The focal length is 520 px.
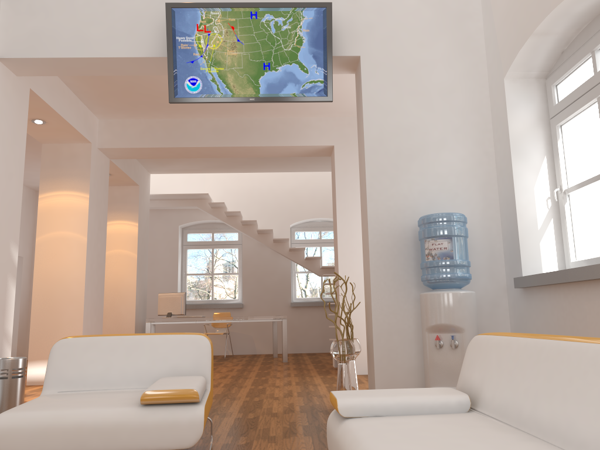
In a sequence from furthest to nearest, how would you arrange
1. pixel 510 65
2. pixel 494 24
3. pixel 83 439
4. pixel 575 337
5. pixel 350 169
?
pixel 350 169, pixel 494 24, pixel 510 65, pixel 83 439, pixel 575 337

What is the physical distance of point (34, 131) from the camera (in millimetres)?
6233

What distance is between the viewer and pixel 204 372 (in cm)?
297

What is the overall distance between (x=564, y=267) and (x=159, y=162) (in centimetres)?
681

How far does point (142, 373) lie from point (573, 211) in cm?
328

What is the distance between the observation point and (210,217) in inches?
424

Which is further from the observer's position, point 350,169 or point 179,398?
point 350,169

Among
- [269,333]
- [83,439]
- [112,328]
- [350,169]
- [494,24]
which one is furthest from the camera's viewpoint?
[269,333]

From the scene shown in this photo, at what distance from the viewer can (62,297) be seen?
6.35 metres

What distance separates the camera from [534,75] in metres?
4.22

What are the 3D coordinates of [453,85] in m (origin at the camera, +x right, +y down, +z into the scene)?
(1.34, -1.23, 4.56)

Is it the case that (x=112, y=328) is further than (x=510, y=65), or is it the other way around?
(x=112, y=328)

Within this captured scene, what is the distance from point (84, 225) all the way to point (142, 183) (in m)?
2.65

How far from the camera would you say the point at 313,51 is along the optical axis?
439 centimetres

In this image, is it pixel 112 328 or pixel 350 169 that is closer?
pixel 350 169

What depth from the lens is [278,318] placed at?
8.53m

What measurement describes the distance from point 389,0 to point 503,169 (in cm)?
183

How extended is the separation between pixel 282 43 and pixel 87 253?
3.77 meters

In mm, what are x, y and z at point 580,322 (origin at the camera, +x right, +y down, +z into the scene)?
(1732, 603, 3210)

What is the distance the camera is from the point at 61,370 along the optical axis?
2897 mm

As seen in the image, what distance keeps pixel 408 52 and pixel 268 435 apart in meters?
3.35

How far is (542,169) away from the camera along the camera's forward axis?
413cm

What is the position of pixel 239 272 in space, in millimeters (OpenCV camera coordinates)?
(-1275, 992, 10928)
